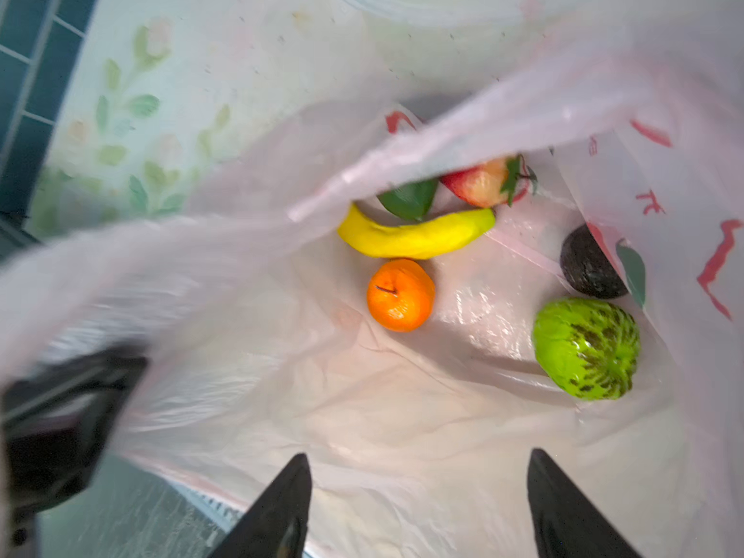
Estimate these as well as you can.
Is the bumpy green fruit at <588, 347> within the 26 centimeters mark from the gripper's fingertips when measured in a straight line? Answer: yes
To bring the yellow banana to the bumpy green fruit at <588, 347>, should the robot move it toward the left or the right side of the image? Answer: right
If the robot picked up the dark brown avocado, which horizontal direction would it need to carry it to reach the orange at <400, 296>? Answer: left
gripper close to the red apple: should it move right or left to back off? Answer: left
